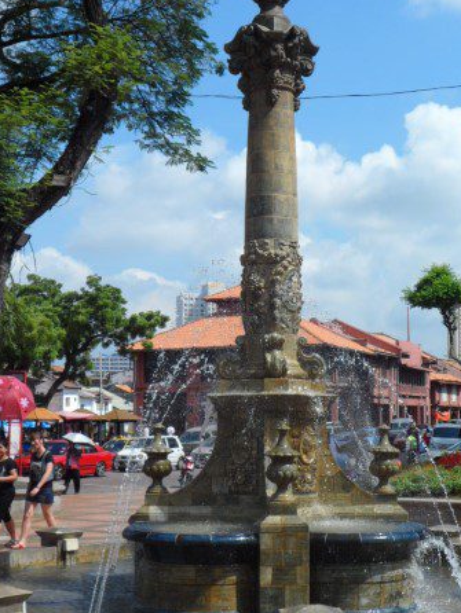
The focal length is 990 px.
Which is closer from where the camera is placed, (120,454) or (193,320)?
(120,454)

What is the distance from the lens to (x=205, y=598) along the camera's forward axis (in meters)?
9.40

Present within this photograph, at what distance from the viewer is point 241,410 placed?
10.9 m

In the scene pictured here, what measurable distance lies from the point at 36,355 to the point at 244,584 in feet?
132

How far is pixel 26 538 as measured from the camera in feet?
51.3

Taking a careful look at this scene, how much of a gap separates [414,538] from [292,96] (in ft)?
17.9

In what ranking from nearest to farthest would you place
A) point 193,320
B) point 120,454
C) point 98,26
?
point 98,26 → point 120,454 → point 193,320

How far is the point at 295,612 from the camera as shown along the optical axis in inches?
278

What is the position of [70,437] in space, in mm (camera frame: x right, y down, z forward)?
(-5419, 4461, 33704)

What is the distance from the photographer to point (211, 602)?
369 inches

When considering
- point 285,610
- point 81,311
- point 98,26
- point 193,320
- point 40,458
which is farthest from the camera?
point 193,320

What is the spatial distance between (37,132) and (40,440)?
259 inches

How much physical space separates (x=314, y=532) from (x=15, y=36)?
15199 millimetres

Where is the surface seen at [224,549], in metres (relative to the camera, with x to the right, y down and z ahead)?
(-0.05, 2.27, 9.26)

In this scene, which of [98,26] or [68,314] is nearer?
[98,26]

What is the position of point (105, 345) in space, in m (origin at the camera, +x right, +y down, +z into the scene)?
(-7.22, 2.26, 57.12)

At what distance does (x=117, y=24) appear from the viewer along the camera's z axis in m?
21.5

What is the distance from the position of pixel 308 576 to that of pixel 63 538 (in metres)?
4.45

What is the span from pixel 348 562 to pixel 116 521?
437 inches

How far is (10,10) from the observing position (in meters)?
21.1

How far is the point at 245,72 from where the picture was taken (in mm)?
12058

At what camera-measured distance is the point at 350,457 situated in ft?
90.9

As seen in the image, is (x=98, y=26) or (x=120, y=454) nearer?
(x=98, y=26)
